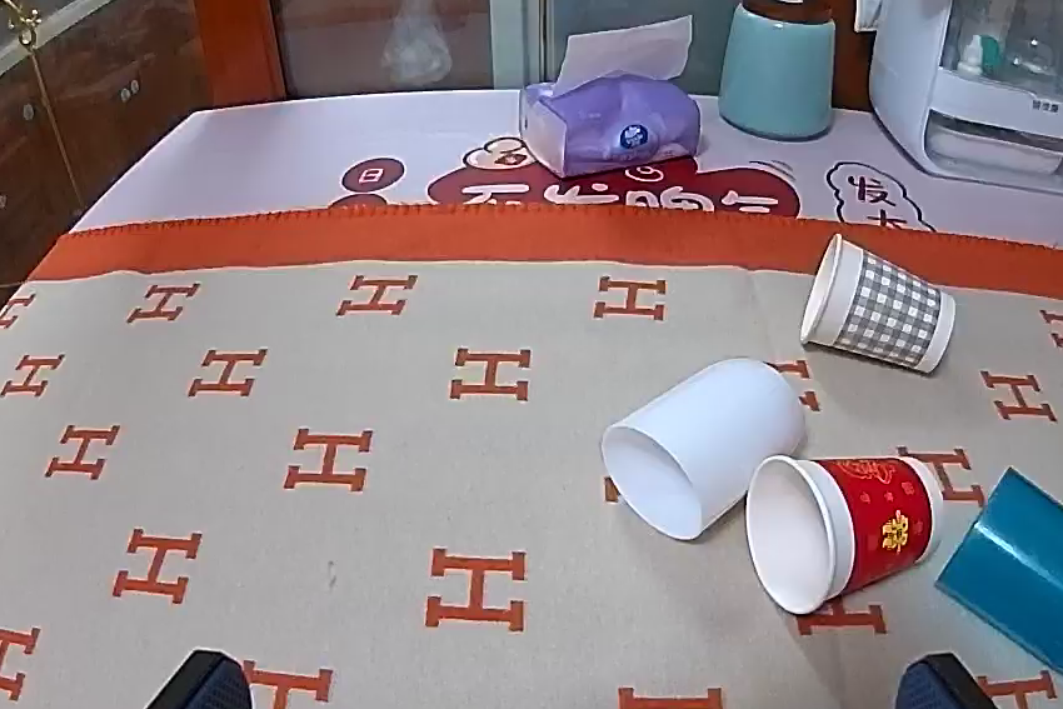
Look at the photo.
Operator: If a robot correctly reported which side of the blue plastic cup at pixel (1029, 568) the red paper cup at pixel (834, 529) is on, what did it report, right or left?
Robot: left
Operator: Shove the grey checked paper cup at pixel (869, 309) toward the white plastic cup at pixel (682, 460): does it go right or left in this picture?
Robot: left
Operator: Suppose the blue plastic cup at pixel (1029, 568) is pushed on its right side, camera view. Does it slide toward the red paper cup at pixel (834, 529)?
Robot: yes
Operator: If the arm must approach the grey checked paper cup at pixel (869, 309) from the side without crossing over the white plastic cup at pixel (682, 460) in the image, should it come from the left or right?
Robot: right
Operator: If this photo were turned upside down, which would then appear higher in it: the white plastic cup at pixel (682, 460) or the blue plastic cup at pixel (1029, 568)?
Robot: the blue plastic cup
